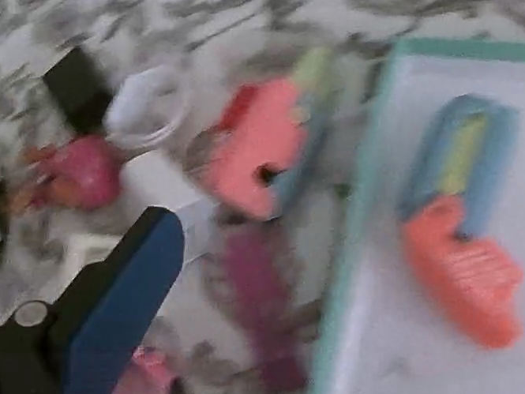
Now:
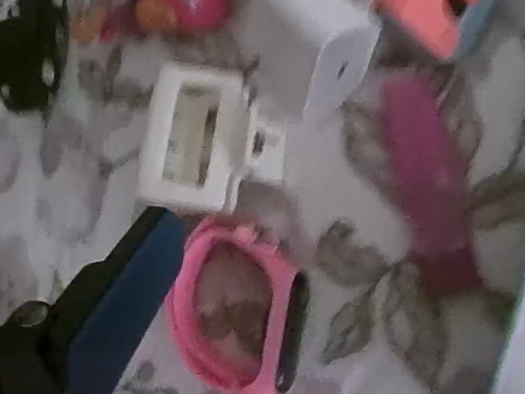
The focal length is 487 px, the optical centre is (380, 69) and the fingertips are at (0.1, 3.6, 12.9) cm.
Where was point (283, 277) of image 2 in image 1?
[164, 382]
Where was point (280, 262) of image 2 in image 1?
[164, 371]
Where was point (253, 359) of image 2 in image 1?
out of view
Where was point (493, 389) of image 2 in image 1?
out of view
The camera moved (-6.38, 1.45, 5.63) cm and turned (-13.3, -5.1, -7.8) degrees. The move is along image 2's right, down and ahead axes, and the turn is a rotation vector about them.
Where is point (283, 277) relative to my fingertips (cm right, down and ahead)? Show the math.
Match in image 1: (164, 382)
Lens distortion: too large to triangulate
Depth ≈ 14.6 cm
Right of the camera ≈ -3.2 cm
Down from the camera ≈ 6.8 cm
Offset = (right, down, depth) - fingertips = (-3.2, 6.8, 14.6) - (0.1, 3.6, 12.9) = (-3.3, 3.2, 1.7) cm
Would the fingertips close on that exact spot? no
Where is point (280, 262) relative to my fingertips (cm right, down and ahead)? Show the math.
Match in image 1: (164, 371)
Lens distortion: too large to triangulate
Depth ≈ 14.9 cm
Right of the camera ≈ -3.3 cm
Down from the camera ≈ 6.4 cm
Offset = (right, down, depth) - fingertips = (-3.3, 6.4, 14.9) - (0.1, 3.6, 12.9) = (-3.4, 2.8, 2.0) cm
Would the fingertips close on that exact spot? no
